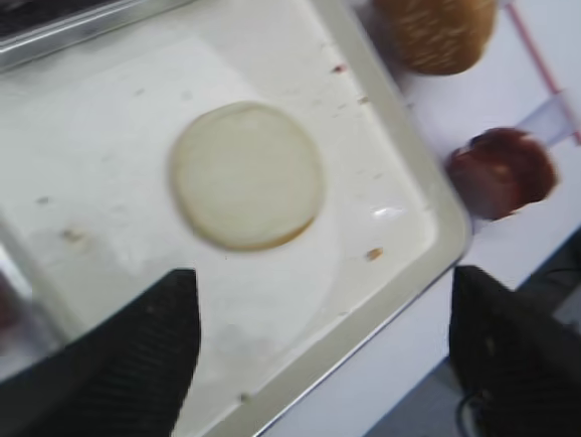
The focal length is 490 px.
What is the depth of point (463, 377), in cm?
11.1
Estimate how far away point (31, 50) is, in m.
0.238
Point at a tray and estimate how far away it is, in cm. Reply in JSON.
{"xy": [94, 113], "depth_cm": 27.1}
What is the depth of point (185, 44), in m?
0.298
